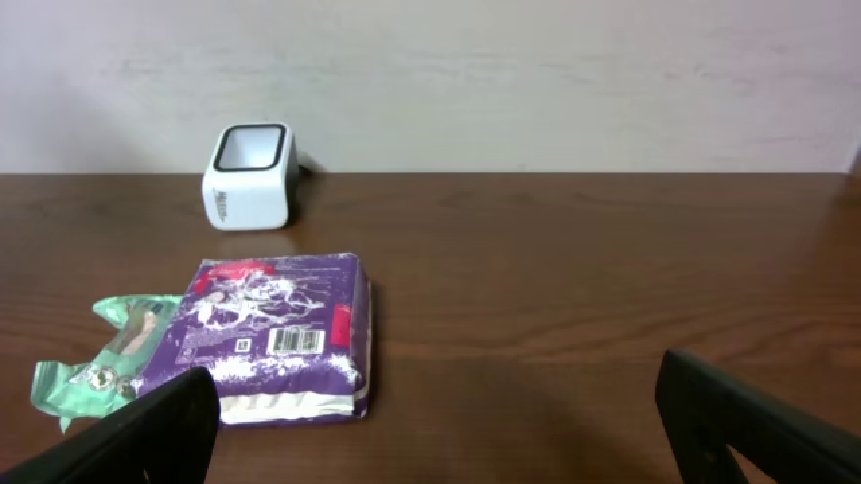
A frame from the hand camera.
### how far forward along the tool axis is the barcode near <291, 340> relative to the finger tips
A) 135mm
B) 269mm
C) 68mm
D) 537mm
A

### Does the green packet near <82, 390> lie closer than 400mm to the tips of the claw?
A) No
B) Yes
B

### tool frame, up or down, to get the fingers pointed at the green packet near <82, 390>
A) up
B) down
B

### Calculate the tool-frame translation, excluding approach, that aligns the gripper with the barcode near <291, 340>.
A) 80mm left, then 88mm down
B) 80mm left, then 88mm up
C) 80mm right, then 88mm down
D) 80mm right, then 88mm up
A

